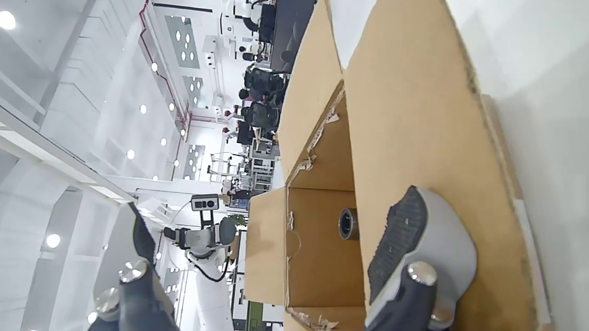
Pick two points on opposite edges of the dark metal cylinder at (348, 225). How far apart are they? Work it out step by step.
Physical size ≈ 5.4 cm
Opposite edges: (348, 207), (348, 239)
Apparent size = 239 - 207 = 32 px
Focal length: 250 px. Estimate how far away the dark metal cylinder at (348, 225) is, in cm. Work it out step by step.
Depth = focal length · physical size / apparent size = 250 · 5.4 / 32 = 42.2 cm
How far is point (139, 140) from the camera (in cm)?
575.7
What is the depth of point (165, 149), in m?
6.674
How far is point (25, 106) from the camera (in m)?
3.250
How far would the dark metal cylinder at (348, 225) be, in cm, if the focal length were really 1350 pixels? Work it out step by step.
Depth = focal length · physical size / apparent size = 1350 · 5.4 / 32 = 227.8 cm
